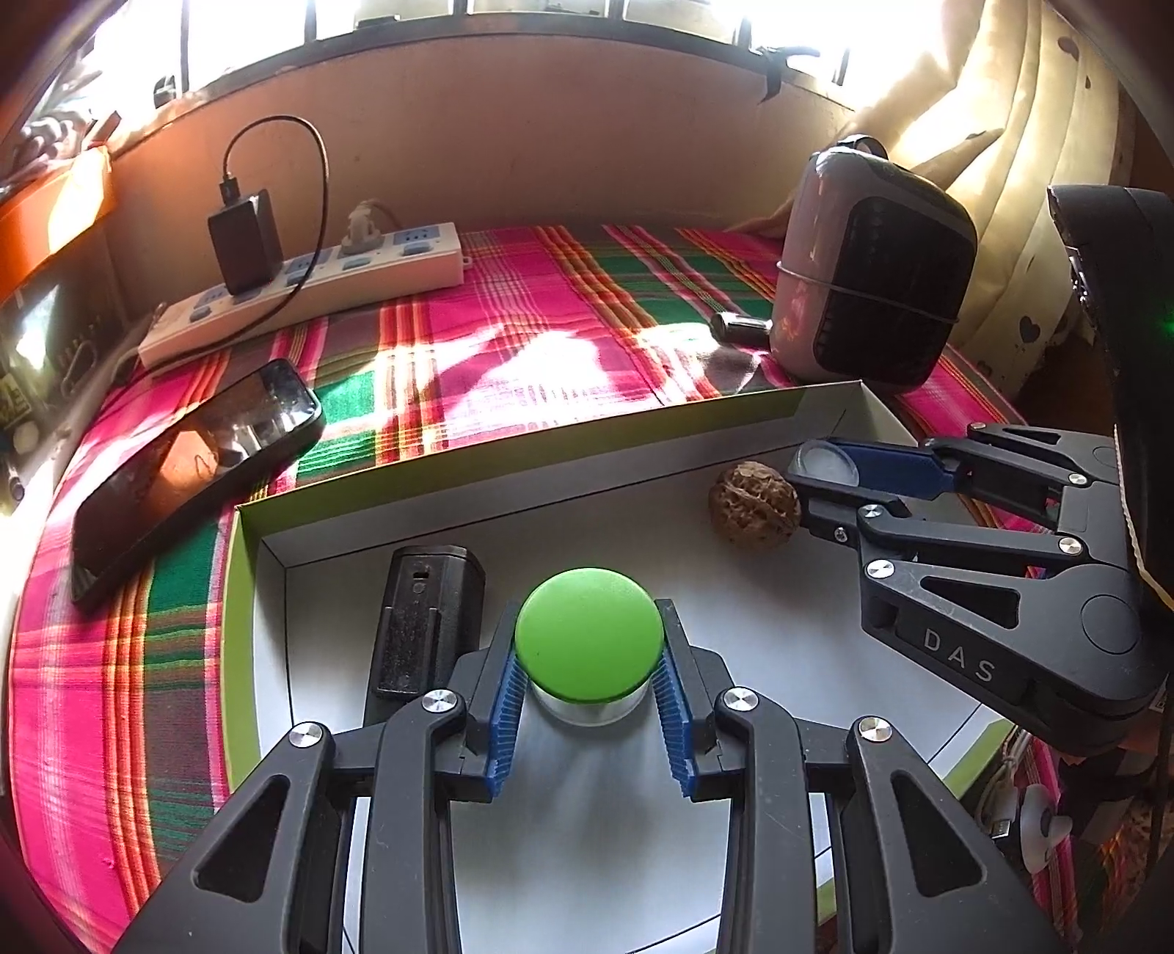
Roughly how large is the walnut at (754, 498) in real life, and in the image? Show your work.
True size ≈ 2.9 cm
Opposite edges: (754, 461), (754, 549)
Apparent size = 549 - 461 = 88 px
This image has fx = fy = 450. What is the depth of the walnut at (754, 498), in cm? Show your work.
Depth = focal length · true size / apparent size = 450 · 2.9 / 88 = 14.8 cm
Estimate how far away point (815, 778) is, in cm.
6.1
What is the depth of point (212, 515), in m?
0.14
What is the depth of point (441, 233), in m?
0.27
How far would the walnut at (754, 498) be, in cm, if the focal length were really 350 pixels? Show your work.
Depth = focal length · true size / apparent size = 350 · 2.9 / 88 = 11.5 cm
